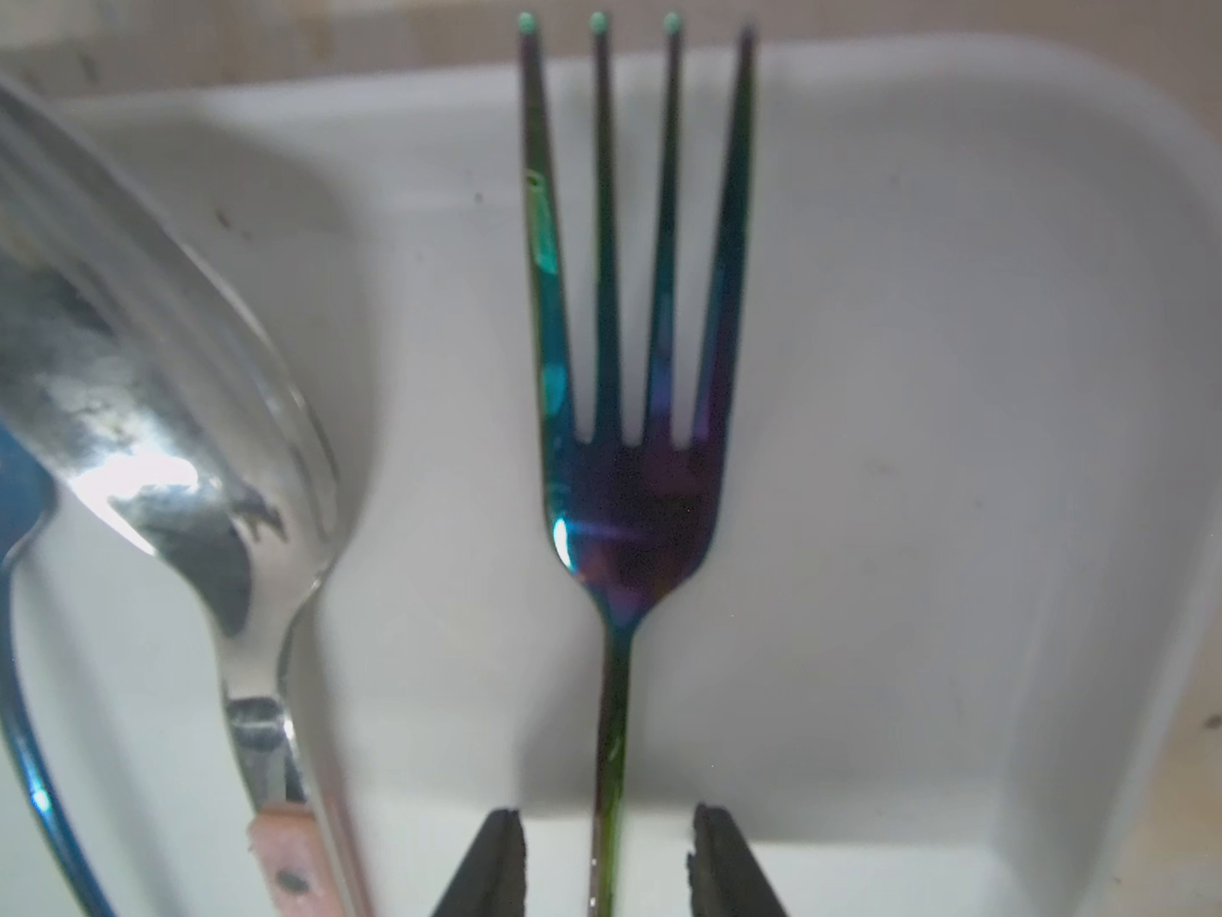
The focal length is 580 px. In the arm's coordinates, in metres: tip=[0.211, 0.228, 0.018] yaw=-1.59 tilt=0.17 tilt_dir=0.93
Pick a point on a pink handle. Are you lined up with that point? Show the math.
Pink handle: pixel (308, 893)
Where the gripper would land: (650, 800)
Error right in the image: about -0.061 m
Error up in the image: about -0.022 m
Image right, in the arm's axes = (cos(yaw), sin(yaw)) = (cos(-1.59), sin(-1.59)) = (-0.019, -1.000)
Image up, in the arm's axes = (-sin(yaw), cos(yaw)) = (1.000, -0.019)
Move = error right * image right + error up * image up = -0.061 * (-0.019, -1.000) + (-0.022) * (1.000, -0.019) = (-0.021, 0.061) m
Target = tip + move = (0.211, 0.228) + (-0.021, 0.061) = (0.190, 0.289) m
Length of the move = sqrt((-0.021)^2 + 0.061^2) = 0.065 m
Lined up (within 0.02 m)? 0.065 >= 0.02, so no
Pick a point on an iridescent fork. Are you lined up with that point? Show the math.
Iridescent fork: pixel (629, 477)
Where the gripper would land: (650, 800)
Error right in the image: about -0.004 m
Error up in the image: about 0.054 m
Image right, in the arm's axes = (cos(yaw), sin(yaw)) = (cos(-1.59), sin(-1.59)) = (-0.019, -1.000)
Image up, in the arm's axes = (-sin(yaw), cos(yaw)) = (1.000, -0.019)
Move = error right * image right + error up * image up = -0.004 * (-0.019, -1.000) + 0.054 * (1.000, -0.019) = (0.054, 0.003) m
Target = tip + move = (0.211, 0.228) + (0.054, 0.003) = (0.265, 0.231) m
Length of the move = sqrt(0.054^2 + 0.003^2) = 0.054 m
Lined up (within 0.02 m)? 0.054 >= 0.02, so no
